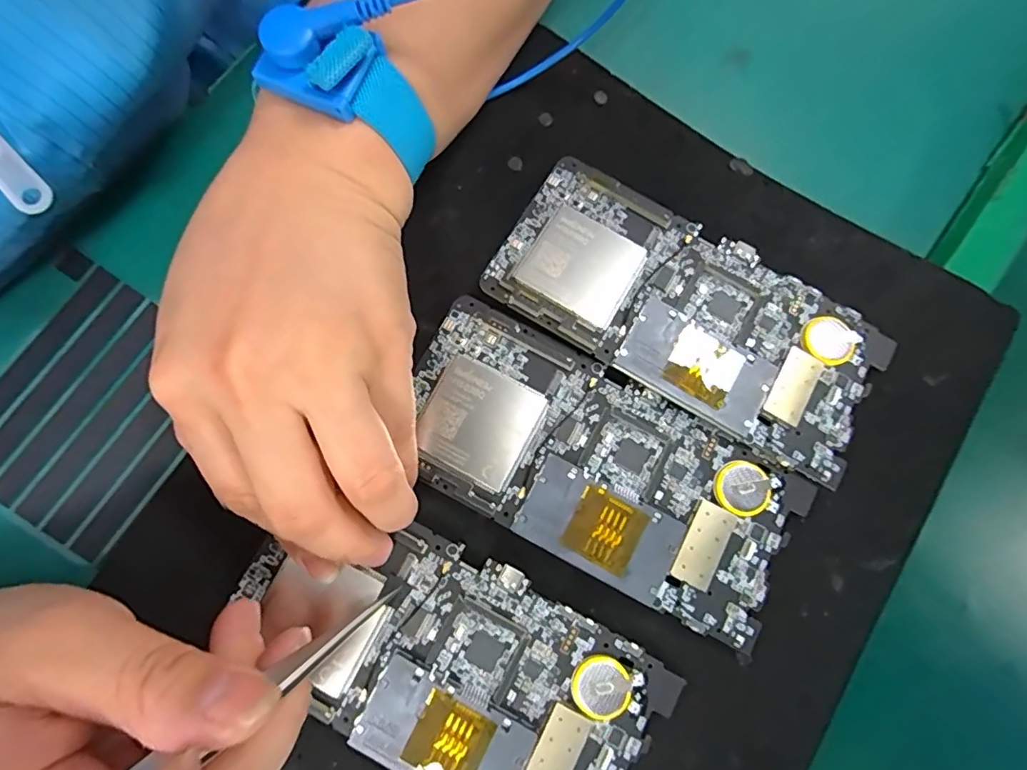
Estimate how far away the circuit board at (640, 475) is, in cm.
19.8
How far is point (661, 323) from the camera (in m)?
0.20
